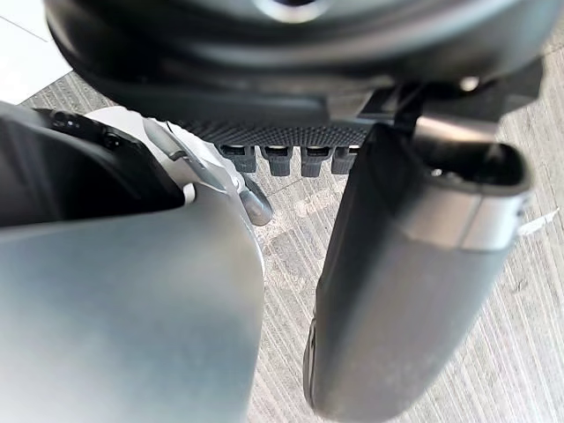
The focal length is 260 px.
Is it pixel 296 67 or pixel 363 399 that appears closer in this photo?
pixel 296 67

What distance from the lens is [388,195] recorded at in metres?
0.046

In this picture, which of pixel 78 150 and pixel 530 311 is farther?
pixel 530 311

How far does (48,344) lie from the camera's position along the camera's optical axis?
4.5cm

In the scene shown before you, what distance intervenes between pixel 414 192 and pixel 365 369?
4.5cm

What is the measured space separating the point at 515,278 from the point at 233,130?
838mm

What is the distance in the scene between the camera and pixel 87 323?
0.050m

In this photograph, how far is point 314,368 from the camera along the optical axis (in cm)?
7.8

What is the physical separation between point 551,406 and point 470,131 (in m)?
1.160

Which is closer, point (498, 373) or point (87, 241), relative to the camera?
point (87, 241)

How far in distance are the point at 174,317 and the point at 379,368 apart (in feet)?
0.167

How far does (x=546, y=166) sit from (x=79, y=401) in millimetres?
841

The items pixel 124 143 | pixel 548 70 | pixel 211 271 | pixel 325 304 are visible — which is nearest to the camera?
pixel 325 304

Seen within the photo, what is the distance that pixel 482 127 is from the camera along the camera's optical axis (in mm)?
45

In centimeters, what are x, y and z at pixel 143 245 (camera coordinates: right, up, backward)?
(-3.9, -0.6, -6.9)

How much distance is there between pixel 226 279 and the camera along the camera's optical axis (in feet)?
0.309

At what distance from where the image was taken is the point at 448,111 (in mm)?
45

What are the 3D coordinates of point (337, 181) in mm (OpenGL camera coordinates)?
(101, 96, -591)

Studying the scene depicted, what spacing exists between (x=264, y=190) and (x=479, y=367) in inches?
29.50

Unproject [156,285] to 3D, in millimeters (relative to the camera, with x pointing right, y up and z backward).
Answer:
(-34, -15, -65)

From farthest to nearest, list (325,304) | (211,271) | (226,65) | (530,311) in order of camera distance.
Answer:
(530,311)
(211,271)
(325,304)
(226,65)

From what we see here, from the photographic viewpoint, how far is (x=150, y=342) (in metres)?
0.058

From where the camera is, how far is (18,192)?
66 millimetres
